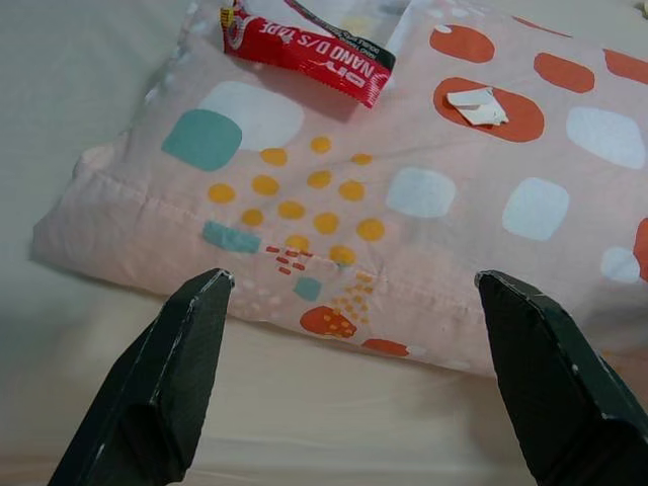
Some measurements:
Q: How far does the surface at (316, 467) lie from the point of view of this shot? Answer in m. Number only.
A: 0.304
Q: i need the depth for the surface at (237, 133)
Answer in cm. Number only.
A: 26.9
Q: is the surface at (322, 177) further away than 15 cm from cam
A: yes
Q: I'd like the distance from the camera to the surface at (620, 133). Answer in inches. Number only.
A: 11.3
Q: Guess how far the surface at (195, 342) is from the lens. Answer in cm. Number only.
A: 8.3
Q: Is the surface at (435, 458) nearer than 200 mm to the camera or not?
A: no
